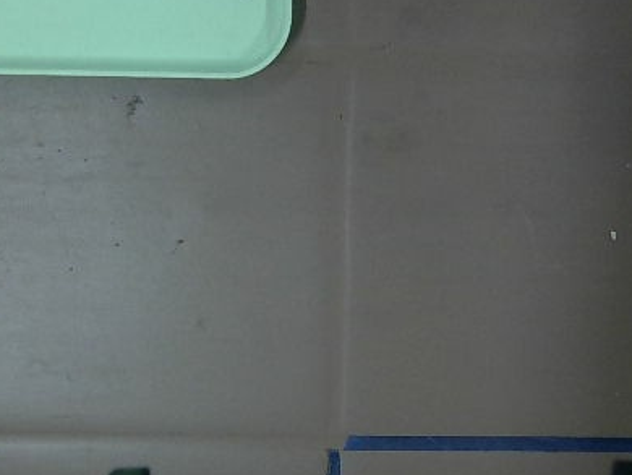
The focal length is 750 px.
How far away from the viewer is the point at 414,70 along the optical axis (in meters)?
0.411

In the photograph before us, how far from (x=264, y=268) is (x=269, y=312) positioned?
0.027 m

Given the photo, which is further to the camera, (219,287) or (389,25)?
(219,287)

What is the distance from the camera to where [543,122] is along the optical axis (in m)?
0.419

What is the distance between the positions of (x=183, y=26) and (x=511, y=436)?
313 mm

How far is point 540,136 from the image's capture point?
16.60 inches

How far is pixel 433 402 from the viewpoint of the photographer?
1.522 ft

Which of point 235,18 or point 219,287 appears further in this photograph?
point 219,287

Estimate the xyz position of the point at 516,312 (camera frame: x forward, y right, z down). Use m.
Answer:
(0.449, 0.119, 0.044)

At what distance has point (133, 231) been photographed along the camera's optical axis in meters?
0.435

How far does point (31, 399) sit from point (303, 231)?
197 millimetres

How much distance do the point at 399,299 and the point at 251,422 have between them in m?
0.119

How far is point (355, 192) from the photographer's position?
42.9 cm

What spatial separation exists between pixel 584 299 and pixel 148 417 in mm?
272

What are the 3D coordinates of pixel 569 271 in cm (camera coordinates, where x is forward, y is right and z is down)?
(44.2, 14.9, 2.0)

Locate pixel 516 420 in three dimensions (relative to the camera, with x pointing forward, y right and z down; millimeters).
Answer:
(467, 123, 113)

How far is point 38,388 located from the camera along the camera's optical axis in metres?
0.460

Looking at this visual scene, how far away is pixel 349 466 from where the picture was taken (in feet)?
1.558

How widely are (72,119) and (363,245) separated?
0.179 m

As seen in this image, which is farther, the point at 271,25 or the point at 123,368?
the point at 123,368

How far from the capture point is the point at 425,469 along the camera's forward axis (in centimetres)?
47.6
